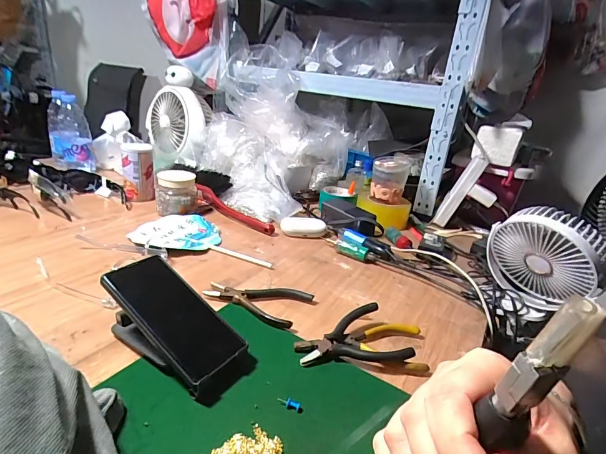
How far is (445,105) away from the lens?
786 mm

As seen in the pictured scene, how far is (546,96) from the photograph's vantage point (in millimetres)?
940

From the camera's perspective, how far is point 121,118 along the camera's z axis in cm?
103.5

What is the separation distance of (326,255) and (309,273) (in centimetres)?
8.4

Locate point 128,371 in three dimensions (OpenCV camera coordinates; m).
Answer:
(-0.176, 0.146, 0.359)

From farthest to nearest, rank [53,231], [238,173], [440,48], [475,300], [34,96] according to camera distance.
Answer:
[34,96] > [440,48] > [238,173] > [53,231] > [475,300]

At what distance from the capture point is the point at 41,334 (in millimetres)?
398

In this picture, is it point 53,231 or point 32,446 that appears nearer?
point 32,446

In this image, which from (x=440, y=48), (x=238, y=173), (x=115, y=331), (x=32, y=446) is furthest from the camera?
(x=440, y=48)

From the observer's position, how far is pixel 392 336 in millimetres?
456

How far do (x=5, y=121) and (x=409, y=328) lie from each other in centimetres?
267.5

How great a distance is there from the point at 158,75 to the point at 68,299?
1.880 meters

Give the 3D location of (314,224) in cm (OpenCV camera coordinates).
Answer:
(2.2, -0.6, 70.9)

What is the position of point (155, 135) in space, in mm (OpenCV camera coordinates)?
(-439, -273, 1055)

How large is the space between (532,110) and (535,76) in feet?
0.325

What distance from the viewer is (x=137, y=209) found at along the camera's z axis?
754mm

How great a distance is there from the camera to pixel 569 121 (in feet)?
3.304

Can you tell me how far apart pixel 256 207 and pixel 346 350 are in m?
0.442

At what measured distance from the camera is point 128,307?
36.9 centimetres

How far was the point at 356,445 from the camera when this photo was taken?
12.32 inches

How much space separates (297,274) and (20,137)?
247.1cm

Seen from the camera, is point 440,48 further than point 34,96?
No

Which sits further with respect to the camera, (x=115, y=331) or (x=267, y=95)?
(x=267, y=95)
